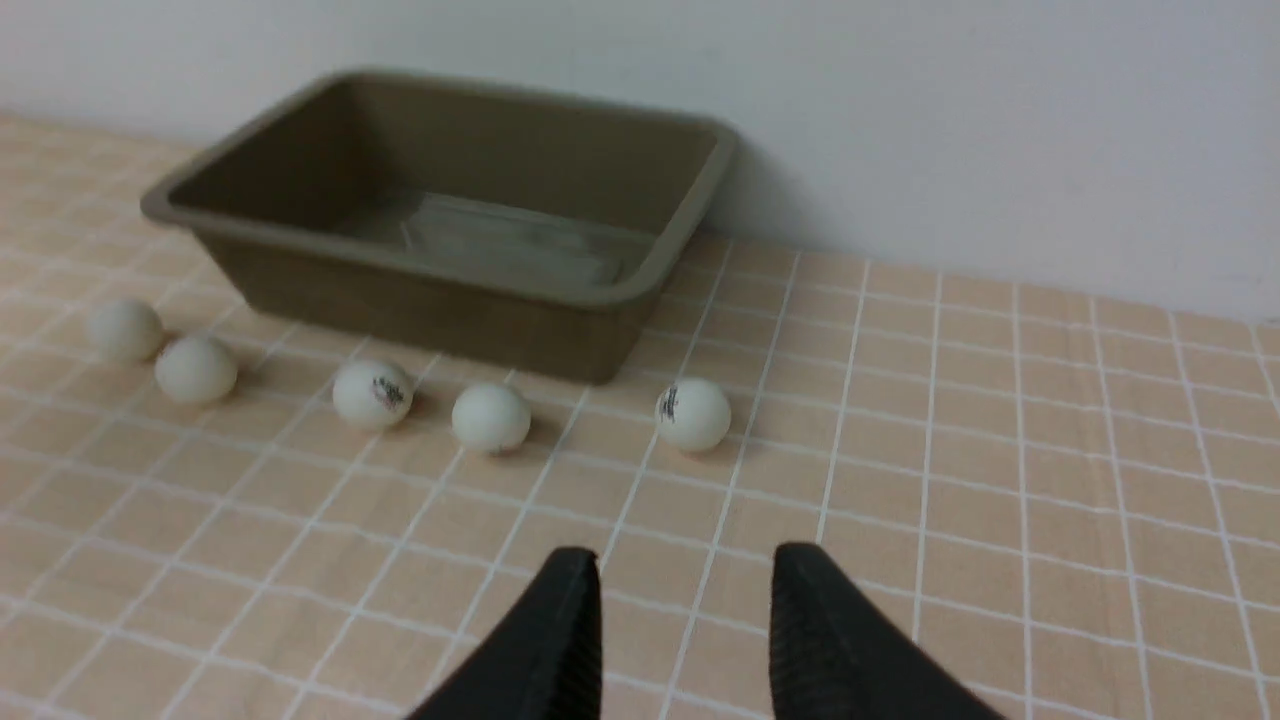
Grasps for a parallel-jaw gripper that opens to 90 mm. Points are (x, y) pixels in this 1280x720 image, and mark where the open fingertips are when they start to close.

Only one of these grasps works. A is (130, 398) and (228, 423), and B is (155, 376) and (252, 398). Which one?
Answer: B

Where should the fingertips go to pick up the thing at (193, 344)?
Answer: [[151, 393], [235, 403]]

